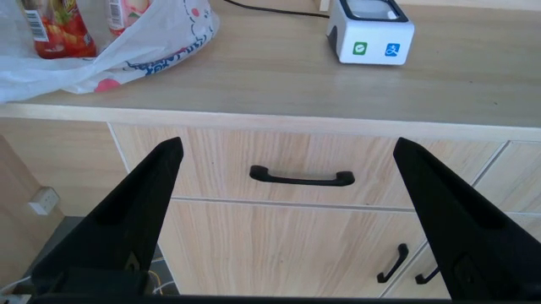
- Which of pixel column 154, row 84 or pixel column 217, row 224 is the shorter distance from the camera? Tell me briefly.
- Pixel column 154, row 84 is closer.
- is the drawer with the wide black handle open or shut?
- It's shut.
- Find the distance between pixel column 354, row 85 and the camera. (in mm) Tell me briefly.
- It's 350 millimetres away.
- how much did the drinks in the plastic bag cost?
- The photo doesn't show what they cost, so I can't tell.
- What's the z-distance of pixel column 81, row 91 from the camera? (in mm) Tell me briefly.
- About 288 millimetres from the camera.
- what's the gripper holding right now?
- Nothing, it's empty.
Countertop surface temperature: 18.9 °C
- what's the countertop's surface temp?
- The countertop surface is at 18.9 °C.
